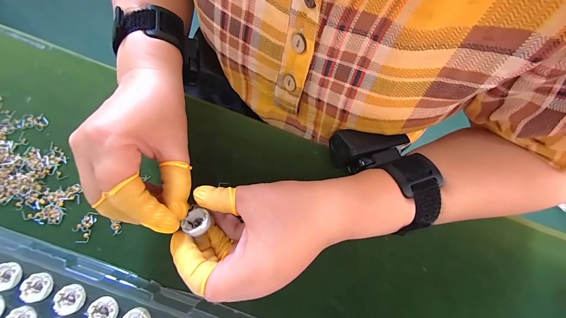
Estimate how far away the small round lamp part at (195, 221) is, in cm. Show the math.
Edges: (205, 208), (187, 235)
Physical size ≈ 2.5 cm
Size in the image = √((205 - 187)² + (235 - 208)²) = 32 px
Focal length ≈ 250 px
Depth = focal length × physical size / size in the image = 250 × 2.5 / 32 = 19.5 cm
